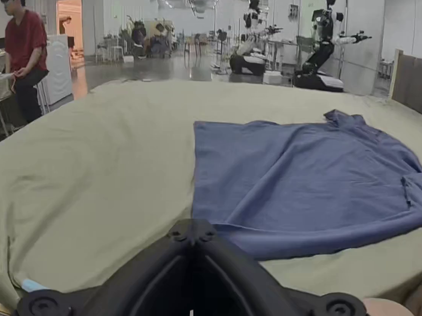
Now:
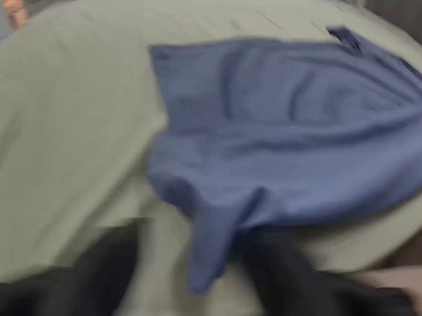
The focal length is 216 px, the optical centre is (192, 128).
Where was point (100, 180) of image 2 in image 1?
[146, 229]
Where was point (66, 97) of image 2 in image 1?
[127, 169]
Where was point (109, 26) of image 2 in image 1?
[164, 116]
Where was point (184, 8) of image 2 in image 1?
[226, 107]
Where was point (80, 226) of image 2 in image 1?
[127, 253]
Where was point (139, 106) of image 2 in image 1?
[180, 187]
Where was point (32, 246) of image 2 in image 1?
[88, 258]
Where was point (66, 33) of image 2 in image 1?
[128, 114]
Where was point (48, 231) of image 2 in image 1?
[103, 252]
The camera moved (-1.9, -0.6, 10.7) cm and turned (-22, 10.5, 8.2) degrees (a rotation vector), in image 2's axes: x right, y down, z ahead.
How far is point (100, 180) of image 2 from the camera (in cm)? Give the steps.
In image 1: (146, 229)
Lens distortion: too large to triangulate
Depth by eye ≈ 17.5 cm
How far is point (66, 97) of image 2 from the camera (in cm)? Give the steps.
In image 1: (127, 169)
Lens distortion: too large to triangulate
Depth by eye ≈ 26.4 cm
